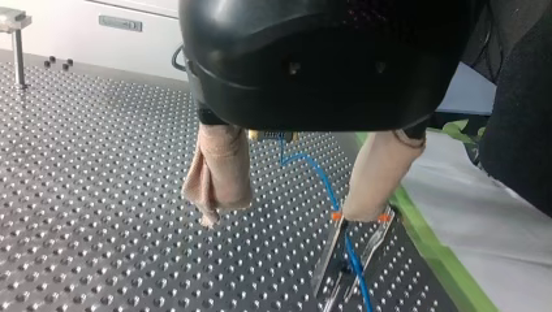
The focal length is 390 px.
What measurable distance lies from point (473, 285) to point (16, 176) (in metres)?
0.512

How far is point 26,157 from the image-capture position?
45.2 cm

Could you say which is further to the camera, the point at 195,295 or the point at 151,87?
the point at 151,87

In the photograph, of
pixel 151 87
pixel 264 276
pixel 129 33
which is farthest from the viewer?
pixel 129 33

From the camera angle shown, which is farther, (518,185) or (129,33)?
(129,33)

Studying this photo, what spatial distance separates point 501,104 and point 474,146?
0.451ft

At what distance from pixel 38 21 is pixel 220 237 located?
3.220 feet

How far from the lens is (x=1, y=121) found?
506 millimetres

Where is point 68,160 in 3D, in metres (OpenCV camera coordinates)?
(-0.250, -0.009, 0.467)

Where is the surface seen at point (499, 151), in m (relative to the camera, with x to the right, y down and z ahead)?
(0.453, -0.035, 0.823)

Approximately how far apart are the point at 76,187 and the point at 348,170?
0.378m

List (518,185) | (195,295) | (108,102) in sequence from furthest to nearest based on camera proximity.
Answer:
(518,185) > (108,102) > (195,295)

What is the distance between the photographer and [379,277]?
419 millimetres

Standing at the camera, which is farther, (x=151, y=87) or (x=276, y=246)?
(x=151, y=87)

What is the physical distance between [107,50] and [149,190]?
0.807 meters

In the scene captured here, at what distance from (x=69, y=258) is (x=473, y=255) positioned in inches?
17.83

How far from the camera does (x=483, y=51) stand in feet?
3.890

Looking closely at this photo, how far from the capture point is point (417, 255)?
46.7 cm

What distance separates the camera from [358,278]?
22.6cm

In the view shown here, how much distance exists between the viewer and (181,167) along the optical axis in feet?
1.684

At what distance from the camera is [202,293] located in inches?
13.53

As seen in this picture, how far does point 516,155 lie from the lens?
791mm

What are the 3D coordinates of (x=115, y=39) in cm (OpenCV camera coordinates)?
(-46.8, -36.5, 112.5)
